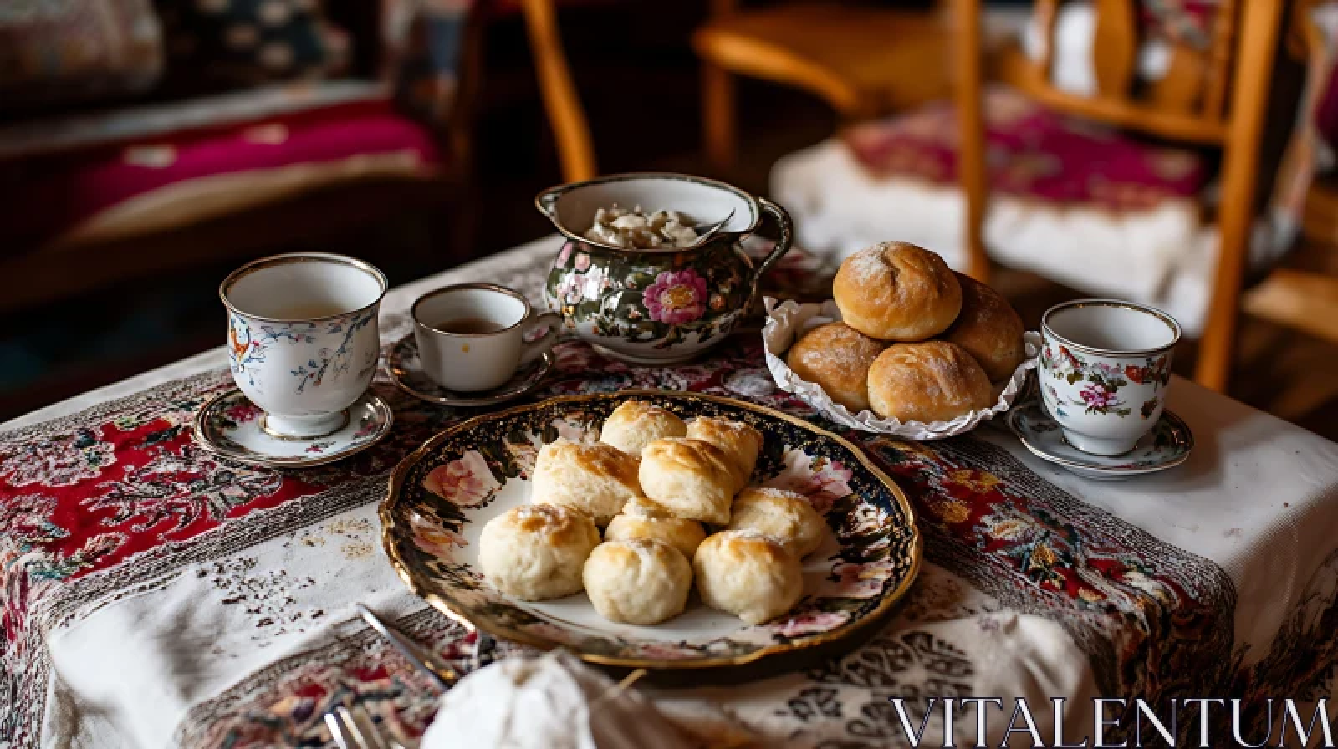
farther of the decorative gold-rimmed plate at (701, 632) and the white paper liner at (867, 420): the white paper liner
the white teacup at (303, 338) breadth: 11.2 centimetres
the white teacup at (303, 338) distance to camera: 106.3 centimetres
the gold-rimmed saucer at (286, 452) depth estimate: 109.5 centimetres
